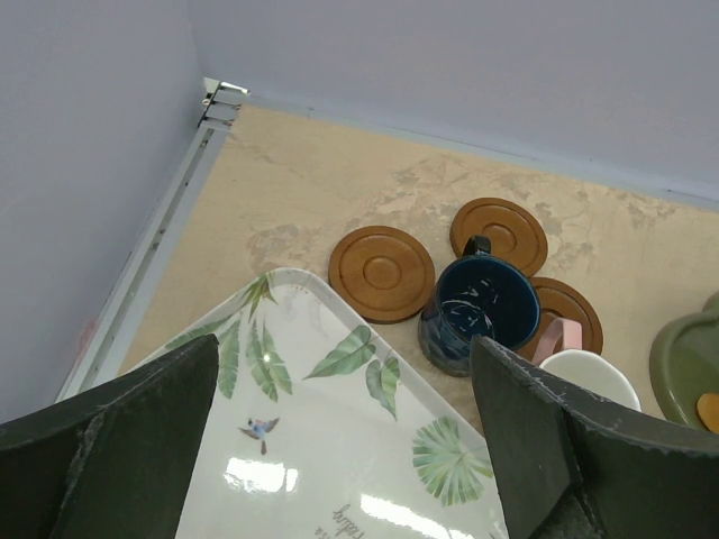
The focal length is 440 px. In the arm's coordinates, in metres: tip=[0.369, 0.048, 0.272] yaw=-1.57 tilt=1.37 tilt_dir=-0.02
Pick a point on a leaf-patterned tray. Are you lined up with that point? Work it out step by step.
Leaf-patterned tray: pixel (330, 440)
Going straight down, the gripper lands at: (319, 453)
Offset right in the picture ≈ 0.009 m
Offset up in the picture ≈ 0.010 m
Picture right, in the arm's axes = (cos(yaw), sin(yaw)) = (cos(-1.57), sin(-1.57)) = (0.001, -1.000)
Picture up, in the arm's axes = (-sin(yaw), cos(yaw)) = (1.000, 0.001)
Move = offset right × picture right + offset up × picture up = 0.009 × (0.001, -1.000) + 0.010 × (1.000, 0.001) = (0.010, -0.009) m
Target = tip + move = (0.369, 0.048) + (0.010, -0.009) = (0.379, 0.039) m
Length of the move = √(0.010² + (-0.009)²) = 0.013 m
Lined up (within 0.02 m)? 0.013 < 0.02, so yes
